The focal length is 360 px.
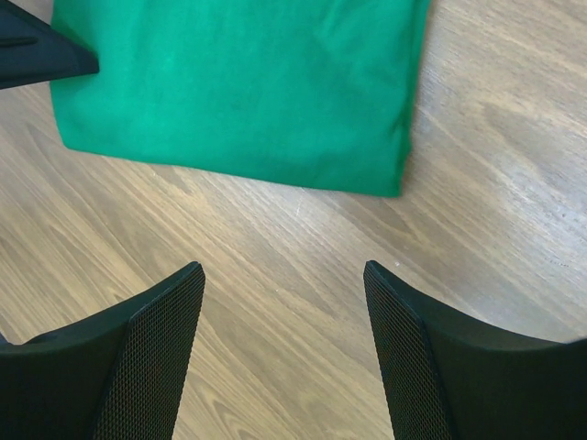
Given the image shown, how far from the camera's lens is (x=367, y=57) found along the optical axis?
0.189 metres

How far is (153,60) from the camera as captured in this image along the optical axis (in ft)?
0.779

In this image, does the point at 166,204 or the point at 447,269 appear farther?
the point at 166,204

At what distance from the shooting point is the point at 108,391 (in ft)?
0.250

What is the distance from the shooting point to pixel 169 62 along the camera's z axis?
0.234 metres

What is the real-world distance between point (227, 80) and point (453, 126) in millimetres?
133

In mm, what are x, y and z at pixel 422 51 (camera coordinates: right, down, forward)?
(65, -88, 184)

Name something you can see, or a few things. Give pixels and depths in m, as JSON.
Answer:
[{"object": "wooden table", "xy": [293, 357], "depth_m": 0.251}]

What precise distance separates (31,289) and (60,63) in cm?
25.1

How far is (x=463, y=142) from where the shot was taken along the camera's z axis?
0.605 feet

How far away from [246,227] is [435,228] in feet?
0.397

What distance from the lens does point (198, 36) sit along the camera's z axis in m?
0.224

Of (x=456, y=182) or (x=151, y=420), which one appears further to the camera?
(x=456, y=182)

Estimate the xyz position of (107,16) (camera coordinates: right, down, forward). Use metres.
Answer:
(-0.129, -0.142, 0.246)

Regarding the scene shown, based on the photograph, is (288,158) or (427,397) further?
(288,158)

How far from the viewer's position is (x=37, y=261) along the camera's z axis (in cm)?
35.8

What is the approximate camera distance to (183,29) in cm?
22.7

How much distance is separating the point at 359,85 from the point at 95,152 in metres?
0.217
